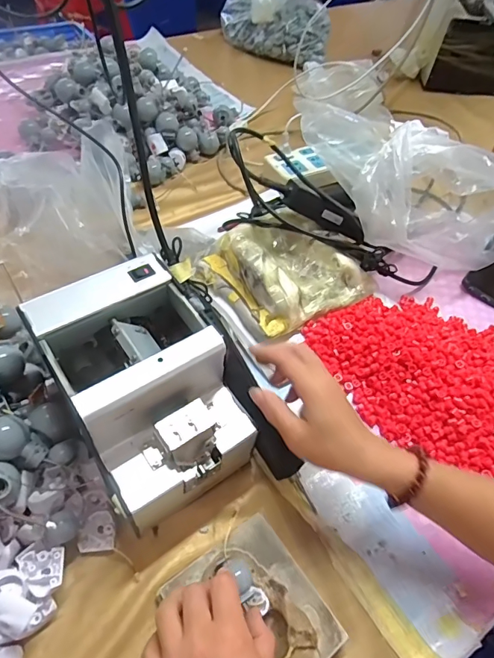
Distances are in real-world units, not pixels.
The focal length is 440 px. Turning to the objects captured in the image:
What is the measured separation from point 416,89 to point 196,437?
1148mm

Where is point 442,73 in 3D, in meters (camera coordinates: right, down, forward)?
(0.512, -0.668, 1.151)

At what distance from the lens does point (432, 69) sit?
45.87 inches

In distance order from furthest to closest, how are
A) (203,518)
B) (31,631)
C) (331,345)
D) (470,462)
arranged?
(331,345)
(470,462)
(203,518)
(31,631)

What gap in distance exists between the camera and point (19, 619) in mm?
322

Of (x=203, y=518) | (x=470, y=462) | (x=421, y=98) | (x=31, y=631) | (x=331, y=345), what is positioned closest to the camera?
(x=31, y=631)

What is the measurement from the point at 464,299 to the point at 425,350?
0.566ft

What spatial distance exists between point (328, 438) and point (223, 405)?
102 millimetres

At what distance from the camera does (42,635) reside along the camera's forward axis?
13.82 inches

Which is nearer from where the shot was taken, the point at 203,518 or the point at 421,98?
the point at 203,518

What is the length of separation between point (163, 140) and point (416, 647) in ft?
2.505

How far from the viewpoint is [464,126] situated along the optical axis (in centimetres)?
102.9

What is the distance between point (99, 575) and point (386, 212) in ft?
1.641

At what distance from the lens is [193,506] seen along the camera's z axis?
0.423 meters

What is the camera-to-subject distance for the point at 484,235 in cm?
65.3

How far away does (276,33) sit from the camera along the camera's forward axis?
114.6 centimetres

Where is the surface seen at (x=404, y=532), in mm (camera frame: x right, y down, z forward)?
(152, 196, 424)

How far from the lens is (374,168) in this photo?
1.862ft

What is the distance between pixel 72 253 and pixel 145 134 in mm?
340

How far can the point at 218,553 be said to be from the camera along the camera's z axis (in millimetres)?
369

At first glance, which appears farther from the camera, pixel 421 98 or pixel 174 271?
pixel 421 98

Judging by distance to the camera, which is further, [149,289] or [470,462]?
[470,462]

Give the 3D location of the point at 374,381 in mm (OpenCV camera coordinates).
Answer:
(148, 61, 511)
